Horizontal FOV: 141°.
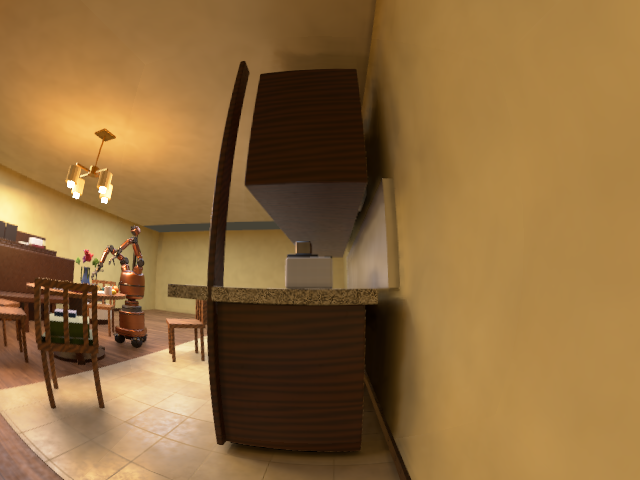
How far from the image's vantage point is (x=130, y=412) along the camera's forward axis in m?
1.125

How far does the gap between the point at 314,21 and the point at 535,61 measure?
173.4cm

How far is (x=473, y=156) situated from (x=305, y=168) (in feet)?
3.362

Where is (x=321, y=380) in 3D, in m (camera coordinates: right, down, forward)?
(0.007, 0.664, 1.102)

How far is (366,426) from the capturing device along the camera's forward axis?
4.386 feet

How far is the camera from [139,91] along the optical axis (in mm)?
1809

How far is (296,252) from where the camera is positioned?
285.6cm

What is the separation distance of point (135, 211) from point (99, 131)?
3932 millimetres

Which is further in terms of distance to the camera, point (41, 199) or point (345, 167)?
point (41, 199)

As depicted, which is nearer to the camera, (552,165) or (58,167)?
(552,165)

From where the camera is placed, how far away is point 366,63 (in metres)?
1.781

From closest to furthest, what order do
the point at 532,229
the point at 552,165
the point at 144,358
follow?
the point at 552,165 < the point at 532,229 < the point at 144,358

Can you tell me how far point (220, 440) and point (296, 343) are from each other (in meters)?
0.714

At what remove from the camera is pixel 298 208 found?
1.850 meters

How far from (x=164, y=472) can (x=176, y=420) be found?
57.1 cm

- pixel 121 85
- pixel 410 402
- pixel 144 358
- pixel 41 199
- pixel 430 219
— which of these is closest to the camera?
pixel 430 219

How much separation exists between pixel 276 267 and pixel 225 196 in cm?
636.9

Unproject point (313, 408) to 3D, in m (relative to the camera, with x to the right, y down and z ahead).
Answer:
(-0.032, 0.817, 1.075)

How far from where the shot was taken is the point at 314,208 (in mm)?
1853

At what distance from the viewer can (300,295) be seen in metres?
1.135

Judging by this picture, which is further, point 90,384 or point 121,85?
point 121,85

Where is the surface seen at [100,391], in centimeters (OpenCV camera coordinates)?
(-145.9, 100.7, 106.8)

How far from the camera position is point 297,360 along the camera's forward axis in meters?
1.126
